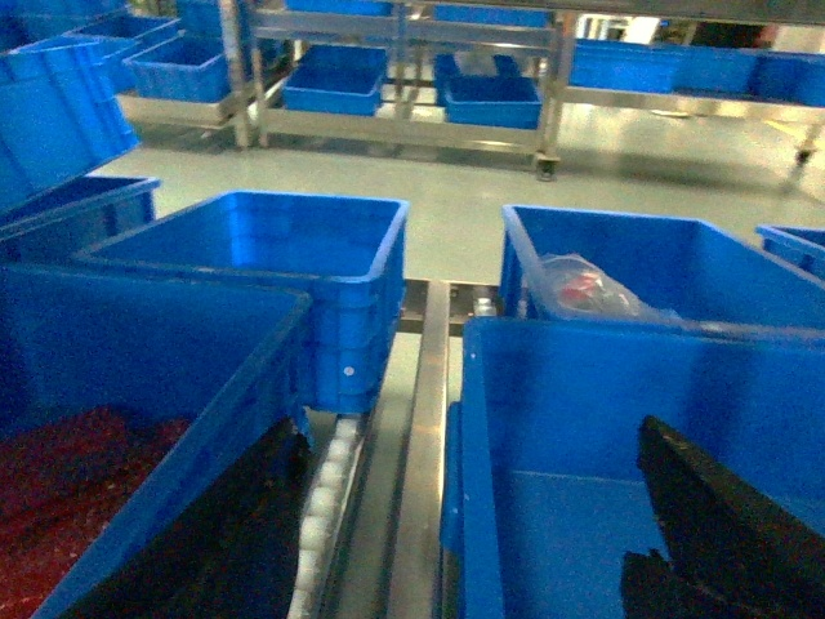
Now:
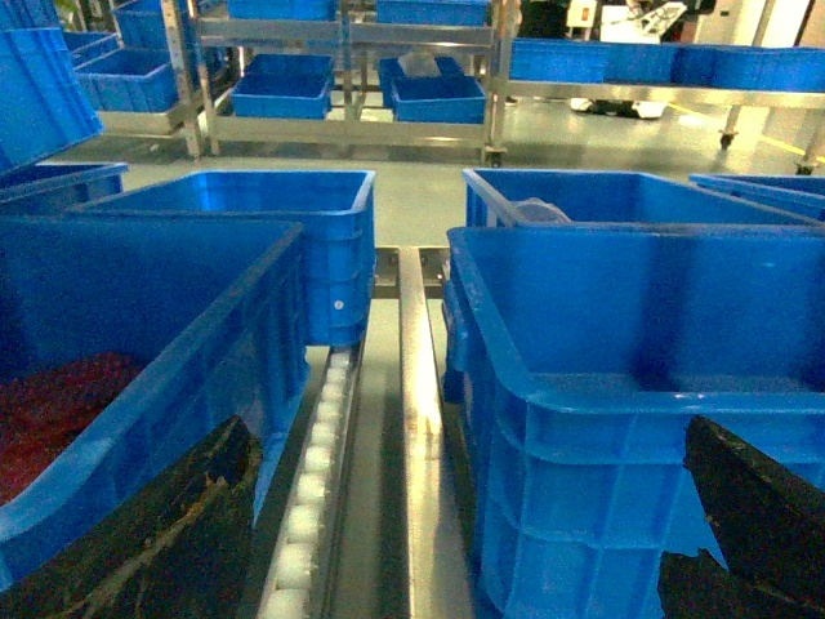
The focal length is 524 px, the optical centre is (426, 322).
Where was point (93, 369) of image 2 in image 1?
[86, 434]
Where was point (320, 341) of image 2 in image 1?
[327, 406]
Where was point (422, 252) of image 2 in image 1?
[453, 287]
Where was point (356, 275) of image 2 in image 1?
[369, 341]
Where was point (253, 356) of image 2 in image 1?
hidden
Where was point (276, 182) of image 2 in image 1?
[307, 207]
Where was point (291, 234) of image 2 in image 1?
[295, 314]
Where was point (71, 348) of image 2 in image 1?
[73, 397]
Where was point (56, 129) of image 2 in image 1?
[88, 148]
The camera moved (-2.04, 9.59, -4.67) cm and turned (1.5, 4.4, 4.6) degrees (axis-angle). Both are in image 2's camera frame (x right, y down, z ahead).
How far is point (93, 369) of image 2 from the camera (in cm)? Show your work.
In image 1: (86, 434)
Lens distortion: small
Corrected for the turn = (86, 434) rotated by (-1.5, -4.4, -4.6) degrees = (35, 485)
Parallax in y = 485 − 369 = 116 px
Pixels from centre = 485 − 322 = 163 px
Depth = (focal length × move down − pixels from centre × move ahead) ÷ parallax = (524 × 9.59 − 163 × (-4.67)) ÷ 116 = (5025.16 − (-761.21)) ÷ 116 = 5786.37 ÷ 116 = 49.9 cm
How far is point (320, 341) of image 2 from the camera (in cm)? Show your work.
In image 1: (327, 406)
Lens distortion: small
Corrected for the turn = (327, 406) rotated by (-1.5, -4.4, -4.6) degrees = (292, 431)
Parallax in y = 431 − 341 = 90 px
Pixels from centre = 431 − 322 = 109 px
Depth = (focal length × move down − pixels from centre × move ahead) ÷ parallax = (524 × 9.59 − 109 × (-4.67)) ÷ 90 = (5025.16 − (-509.03)) ÷ 90 = 5534.19 ÷ 90 = 61.5 cm
